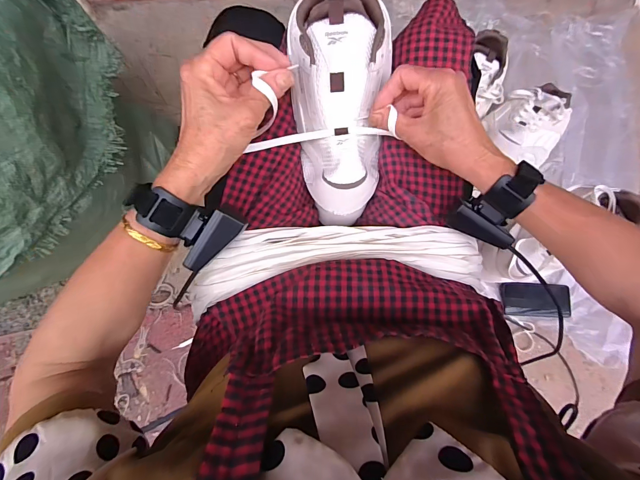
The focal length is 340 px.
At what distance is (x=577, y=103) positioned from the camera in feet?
2.422

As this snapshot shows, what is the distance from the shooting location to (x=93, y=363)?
291 mm

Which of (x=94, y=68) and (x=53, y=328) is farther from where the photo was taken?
(x=94, y=68)

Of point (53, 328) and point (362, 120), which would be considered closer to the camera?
point (53, 328)

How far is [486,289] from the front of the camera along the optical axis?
755mm

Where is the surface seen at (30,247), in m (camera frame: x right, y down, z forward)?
(-0.424, 0.011, 0.512)

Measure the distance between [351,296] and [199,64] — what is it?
9.31 inches

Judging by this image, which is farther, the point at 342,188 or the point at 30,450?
the point at 342,188

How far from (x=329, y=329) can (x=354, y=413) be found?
79 mm

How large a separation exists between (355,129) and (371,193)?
7.9 centimetres

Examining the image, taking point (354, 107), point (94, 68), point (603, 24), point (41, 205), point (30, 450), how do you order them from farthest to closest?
point (603, 24) → point (94, 68) → point (41, 205) → point (354, 107) → point (30, 450)

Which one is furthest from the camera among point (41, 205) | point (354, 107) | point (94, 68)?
point (94, 68)

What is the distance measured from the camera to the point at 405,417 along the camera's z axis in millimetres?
199

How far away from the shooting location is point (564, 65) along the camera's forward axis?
82.1 cm

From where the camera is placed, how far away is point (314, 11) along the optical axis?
371 millimetres

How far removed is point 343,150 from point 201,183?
16.2cm

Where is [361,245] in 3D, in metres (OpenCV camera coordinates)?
(0.048, 0.007, 0.379)

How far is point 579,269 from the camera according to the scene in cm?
30.3

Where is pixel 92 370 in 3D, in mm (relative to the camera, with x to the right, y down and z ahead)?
(-191, 110, 289)

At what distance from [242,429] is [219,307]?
16.7 cm

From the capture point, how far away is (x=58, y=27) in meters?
0.525

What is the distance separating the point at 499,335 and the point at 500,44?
0.671 m

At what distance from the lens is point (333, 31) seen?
1.158 ft
